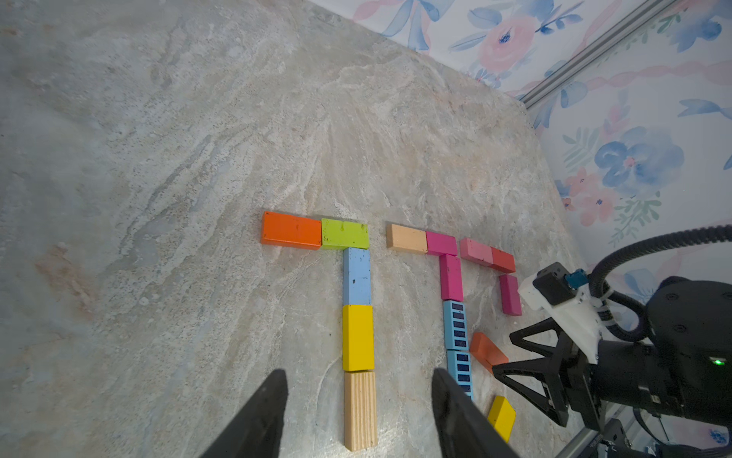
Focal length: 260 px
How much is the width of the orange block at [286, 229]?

about 31 millimetres

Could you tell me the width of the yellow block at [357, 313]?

about 33 millimetres

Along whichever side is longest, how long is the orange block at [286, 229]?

about 61 millimetres

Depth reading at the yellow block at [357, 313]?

about 275 millimetres

